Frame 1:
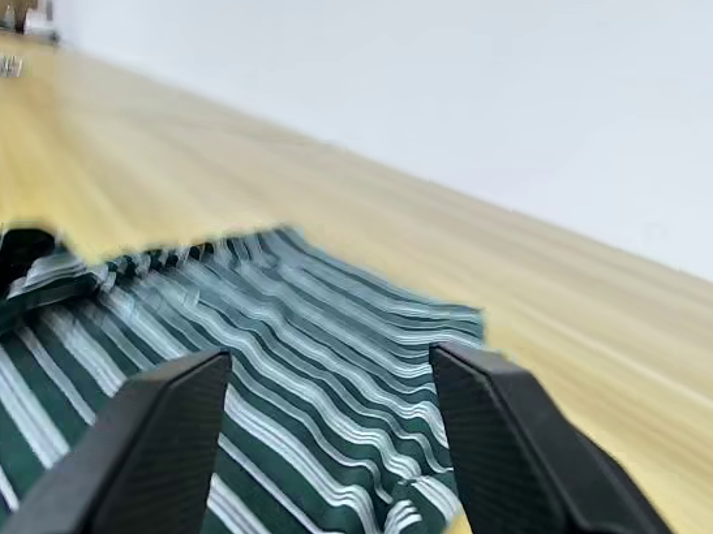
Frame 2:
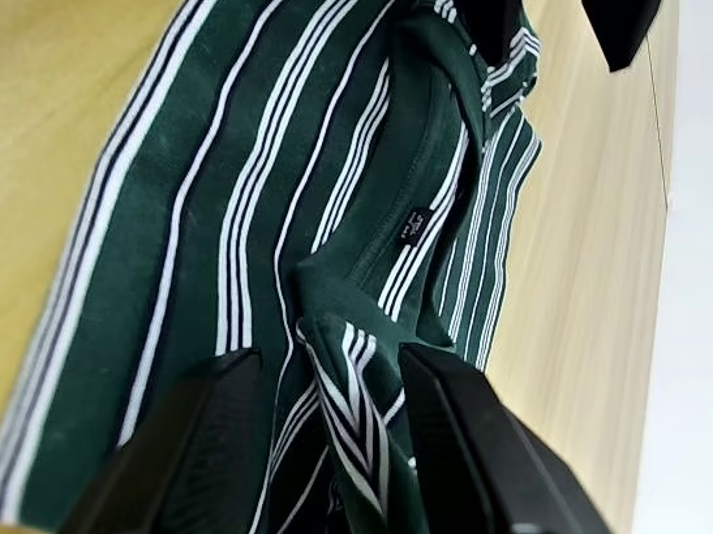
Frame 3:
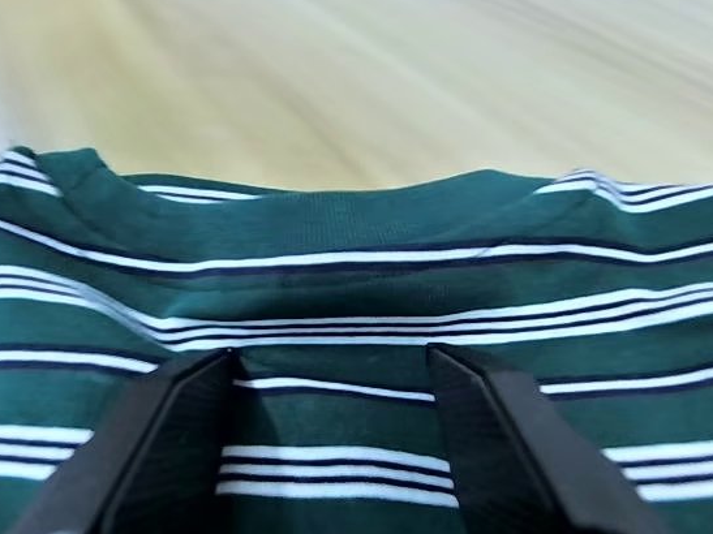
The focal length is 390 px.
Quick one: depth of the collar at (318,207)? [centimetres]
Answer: The collar at (318,207) sits about 12.8 cm away.
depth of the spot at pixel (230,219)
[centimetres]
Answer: The camera is 12.2 cm from the spot at pixel (230,219).
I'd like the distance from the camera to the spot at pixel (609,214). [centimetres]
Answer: I'd say 11.9 cm.
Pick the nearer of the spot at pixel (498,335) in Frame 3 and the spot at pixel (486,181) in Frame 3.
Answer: That would be the spot at pixel (498,335) in Frame 3.
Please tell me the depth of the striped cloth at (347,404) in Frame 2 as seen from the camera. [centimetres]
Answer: Around 10.3 cm.
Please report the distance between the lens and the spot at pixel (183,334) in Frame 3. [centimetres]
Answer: The depth is 9.9 cm.
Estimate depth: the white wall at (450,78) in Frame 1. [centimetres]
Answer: Estimated at 65.6 cm.
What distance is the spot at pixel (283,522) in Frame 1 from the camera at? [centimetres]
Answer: 14.2 cm or so.
